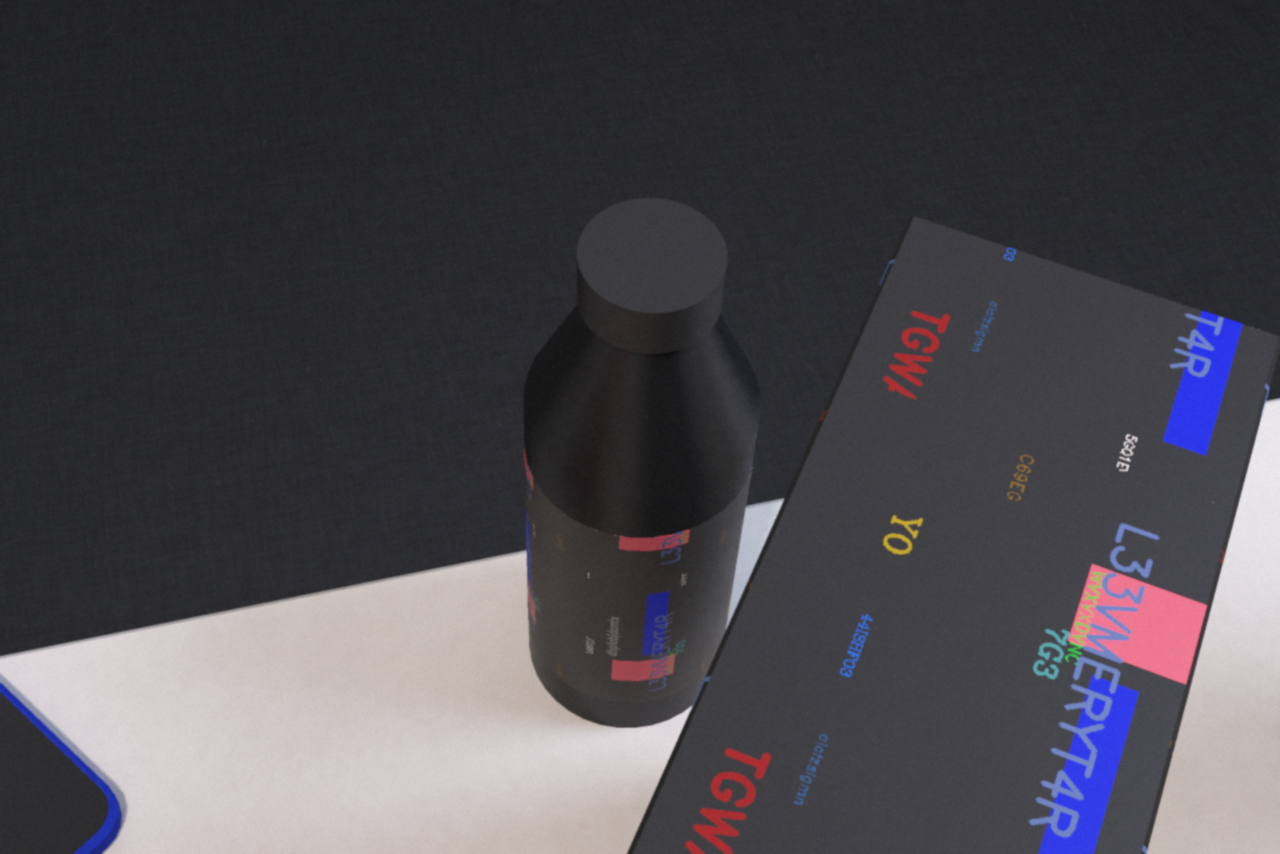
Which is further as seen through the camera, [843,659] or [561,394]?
[561,394]

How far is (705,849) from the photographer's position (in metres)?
0.228

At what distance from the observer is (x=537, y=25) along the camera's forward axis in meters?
1.566

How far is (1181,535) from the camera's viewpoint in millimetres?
259

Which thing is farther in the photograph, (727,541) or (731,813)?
(727,541)

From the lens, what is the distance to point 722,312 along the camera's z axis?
1.388 m

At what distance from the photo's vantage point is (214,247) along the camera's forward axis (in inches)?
55.35

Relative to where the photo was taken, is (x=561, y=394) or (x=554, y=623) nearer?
(x=561, y=394)

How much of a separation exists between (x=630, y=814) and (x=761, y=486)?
846 mm

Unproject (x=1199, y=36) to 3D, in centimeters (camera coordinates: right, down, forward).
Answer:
(49.7, -34.7, 159.1)

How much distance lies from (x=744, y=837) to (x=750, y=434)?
6.60 inches

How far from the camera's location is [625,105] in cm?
151.3

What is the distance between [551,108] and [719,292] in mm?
1181

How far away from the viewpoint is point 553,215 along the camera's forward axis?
1.439 meters

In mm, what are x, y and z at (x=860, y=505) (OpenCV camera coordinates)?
(32, 11, 259)

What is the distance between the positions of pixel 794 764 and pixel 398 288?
1182 mm

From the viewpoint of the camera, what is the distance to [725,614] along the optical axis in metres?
0.453
